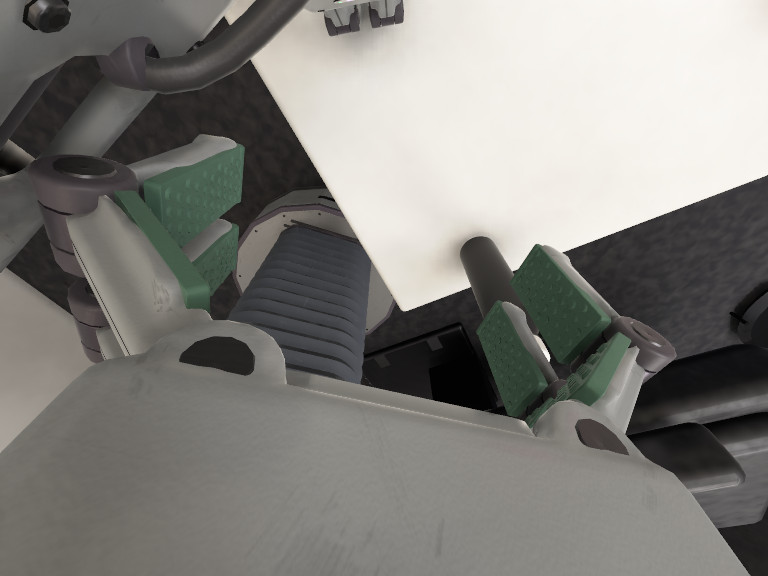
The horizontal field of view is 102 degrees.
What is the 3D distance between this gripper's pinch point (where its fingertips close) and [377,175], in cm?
21.6

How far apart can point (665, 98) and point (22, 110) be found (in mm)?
412

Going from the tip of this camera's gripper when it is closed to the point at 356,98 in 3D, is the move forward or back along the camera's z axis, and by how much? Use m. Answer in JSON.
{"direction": "forward", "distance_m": 0.152}

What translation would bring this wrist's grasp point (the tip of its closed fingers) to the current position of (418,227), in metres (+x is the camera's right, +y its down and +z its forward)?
(0.040, -0.054, 0.223)

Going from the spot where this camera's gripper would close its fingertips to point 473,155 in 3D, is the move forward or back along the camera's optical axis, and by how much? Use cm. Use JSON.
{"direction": "forward", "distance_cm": 17.9}

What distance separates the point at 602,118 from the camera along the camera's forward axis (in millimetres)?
288

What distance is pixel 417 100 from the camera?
0.923 feet

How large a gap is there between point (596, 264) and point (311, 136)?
144.9cm

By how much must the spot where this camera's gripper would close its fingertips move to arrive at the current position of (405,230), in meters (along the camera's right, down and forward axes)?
(0.025, -0.051, 0.225)

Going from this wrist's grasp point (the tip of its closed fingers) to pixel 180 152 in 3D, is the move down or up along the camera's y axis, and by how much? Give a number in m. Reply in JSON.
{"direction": "up", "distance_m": 0.022}

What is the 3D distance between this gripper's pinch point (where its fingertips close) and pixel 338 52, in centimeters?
23.0

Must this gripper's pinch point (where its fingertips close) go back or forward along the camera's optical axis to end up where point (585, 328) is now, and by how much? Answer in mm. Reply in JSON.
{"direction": "back", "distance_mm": 36}

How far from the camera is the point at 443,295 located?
1.331 feet

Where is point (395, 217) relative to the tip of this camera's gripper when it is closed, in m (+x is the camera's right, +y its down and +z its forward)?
(0.014, -0.064, 0.216)

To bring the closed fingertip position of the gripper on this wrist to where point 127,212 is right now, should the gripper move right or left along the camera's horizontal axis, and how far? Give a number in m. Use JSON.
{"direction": "left", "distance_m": 0.046}

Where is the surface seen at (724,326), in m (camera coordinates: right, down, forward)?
(1.691, 0.191, 1.552)

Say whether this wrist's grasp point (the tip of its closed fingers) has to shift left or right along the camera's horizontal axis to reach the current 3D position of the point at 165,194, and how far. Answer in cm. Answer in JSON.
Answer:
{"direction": "left", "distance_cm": 4.8}

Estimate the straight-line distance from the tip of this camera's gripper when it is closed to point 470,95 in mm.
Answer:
232

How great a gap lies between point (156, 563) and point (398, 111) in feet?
1.055

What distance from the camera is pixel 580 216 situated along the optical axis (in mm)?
342
